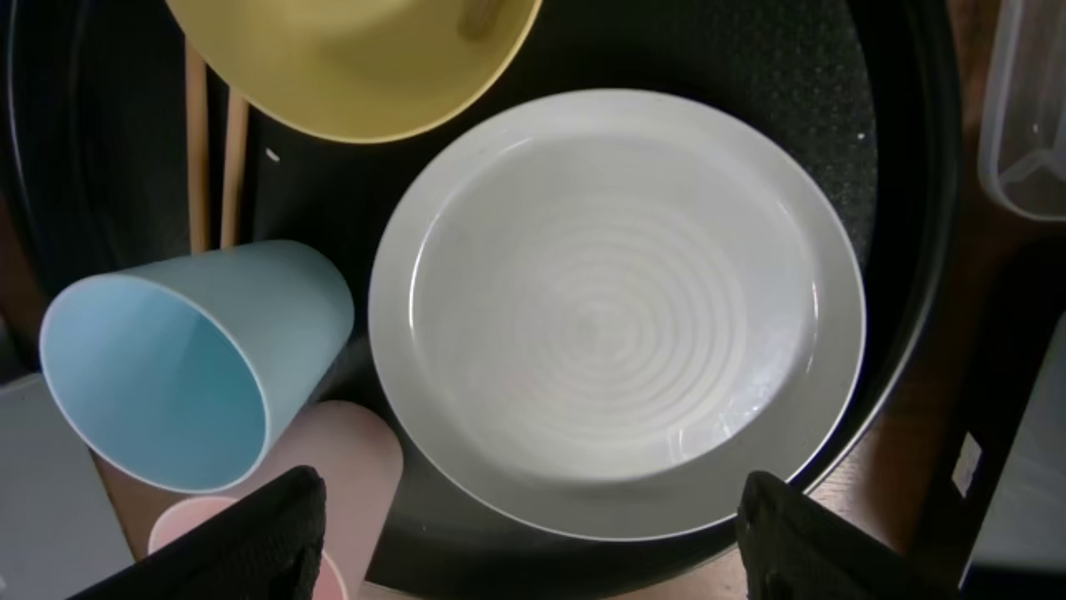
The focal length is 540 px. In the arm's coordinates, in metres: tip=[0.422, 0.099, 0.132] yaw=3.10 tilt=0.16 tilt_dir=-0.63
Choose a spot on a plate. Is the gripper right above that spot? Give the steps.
Plate: at (620, 314)
Going straight down, the gripper lands at: (575, 277)
Error right in the picture ≈ 0.020 m
Error up in the picture ≈ -0.014 m
Picture right, in the arm's axes = (cos(yaw), sin(yaw)) = (cos(3.10), sin(3.10)) = (-0.999, 0.042)
Picture up, in the arm's axes = (-sin(yaw), cos(yaw)) = (-0.042, -0.999)
Move = error right * picture right + error up * picture up = 0.020 * (-0.999, 0.042) + (-0.014) * (-0.042, -0.999) = (-0.019, 0.015) m
Goal = tip + move = (0.422, 0.099) + (-0.019, 0.015) = (0.403, 0.114) m
Length of the move = sqrt((-0.019)^2 + 0.015^2) = 0.024 m
Lined up (within 0.02 m)? 0.024 >= 0.02, so no
